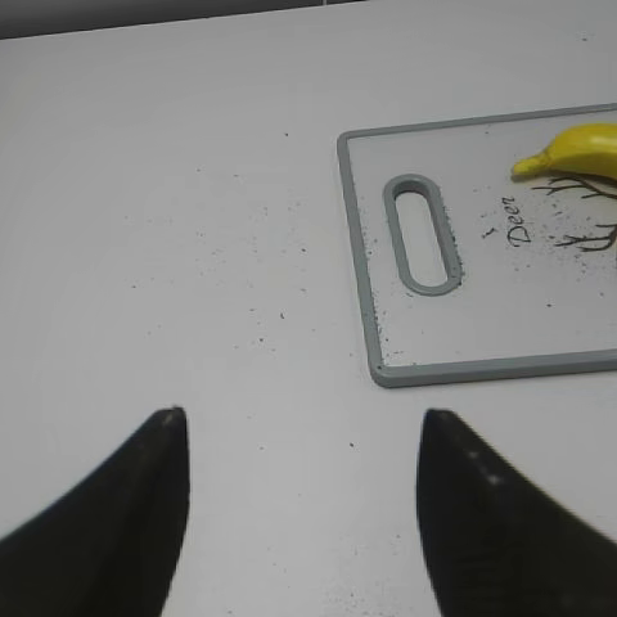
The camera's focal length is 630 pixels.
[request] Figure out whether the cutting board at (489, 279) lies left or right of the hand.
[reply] Right
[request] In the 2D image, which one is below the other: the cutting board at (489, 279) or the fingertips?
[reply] The fingertips
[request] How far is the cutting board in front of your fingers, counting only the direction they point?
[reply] 27.9cm
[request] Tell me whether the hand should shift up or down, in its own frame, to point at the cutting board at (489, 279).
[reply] Down
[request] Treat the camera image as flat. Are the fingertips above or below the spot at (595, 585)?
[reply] Above
